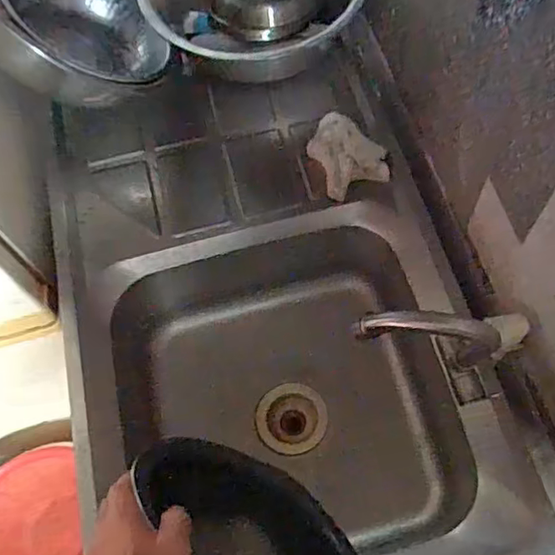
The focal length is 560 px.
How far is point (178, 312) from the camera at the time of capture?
87.0cm

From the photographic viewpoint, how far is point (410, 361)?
0.811 m

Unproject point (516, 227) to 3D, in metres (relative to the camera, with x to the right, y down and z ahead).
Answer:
(0.252, -0.053, 0.587)

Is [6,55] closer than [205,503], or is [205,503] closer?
[205,503]

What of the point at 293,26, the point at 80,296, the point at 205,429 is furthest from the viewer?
the point at 293,26

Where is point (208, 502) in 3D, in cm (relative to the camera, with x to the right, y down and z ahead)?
(-7.4, 24.4, 59.0)

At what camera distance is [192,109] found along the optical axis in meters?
0.887

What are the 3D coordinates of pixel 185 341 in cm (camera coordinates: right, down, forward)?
(-14.3, 9.9, 86.5)

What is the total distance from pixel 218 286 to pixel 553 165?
527 millimetres

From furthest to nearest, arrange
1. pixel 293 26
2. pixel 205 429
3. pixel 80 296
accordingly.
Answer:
pixel 293 26
pixel 205 429
pixel 80 296

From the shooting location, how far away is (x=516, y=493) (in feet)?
1.952

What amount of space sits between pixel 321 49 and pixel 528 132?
0.458 m

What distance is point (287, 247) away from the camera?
2.899 ft

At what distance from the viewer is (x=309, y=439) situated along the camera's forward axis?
2.730ft

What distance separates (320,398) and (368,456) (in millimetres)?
113

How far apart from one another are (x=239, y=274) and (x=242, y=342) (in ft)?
0.356

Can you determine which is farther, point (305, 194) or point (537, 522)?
point (305, 194)

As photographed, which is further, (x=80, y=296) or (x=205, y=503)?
(x=80, y=296)

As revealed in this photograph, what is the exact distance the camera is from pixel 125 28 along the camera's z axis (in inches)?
36.98

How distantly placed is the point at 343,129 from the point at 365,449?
1.533 feet

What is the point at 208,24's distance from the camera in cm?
95.0

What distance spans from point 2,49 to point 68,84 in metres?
0.089

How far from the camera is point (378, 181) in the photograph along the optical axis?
78.4cm
